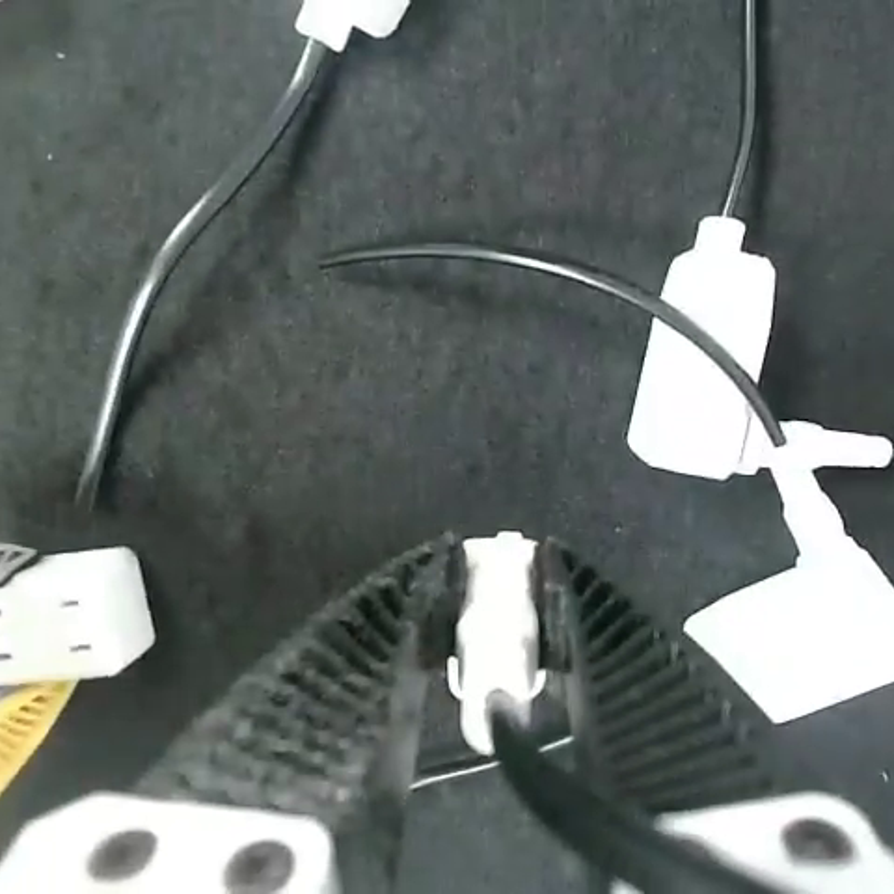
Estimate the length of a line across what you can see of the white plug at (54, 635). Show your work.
Physical size ≈ 3.1 cm
Opposite edges: (47, 558), (59, 679)
Size in the image = sqrt((59 - 47)^2 + (679 - 558)^2) = 122 px
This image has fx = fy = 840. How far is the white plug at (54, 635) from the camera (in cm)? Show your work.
Distance from the camera = focal length * physical size / size in the image = 840 * 3.1 / 122 = 21.3 cm
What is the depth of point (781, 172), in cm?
19.8
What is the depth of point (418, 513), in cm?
22.0
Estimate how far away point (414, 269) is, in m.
0.21
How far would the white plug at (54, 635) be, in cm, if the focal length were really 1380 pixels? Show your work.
Distance from the camera = focal length * physical size / size in the image = 1380 * 3.1 / 122 = 35.1 cm
